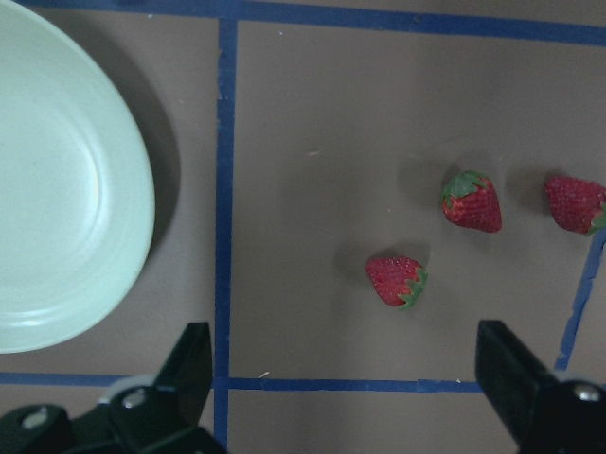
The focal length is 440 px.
> What left/right and up/down correction puts the strawberry at (470, 200) dead ahead of the jaws?
right 2.9 in / up 1.3 in
> If I'm looking through this camera, how far away is the strawberry at (470, 200)?
9.5 in
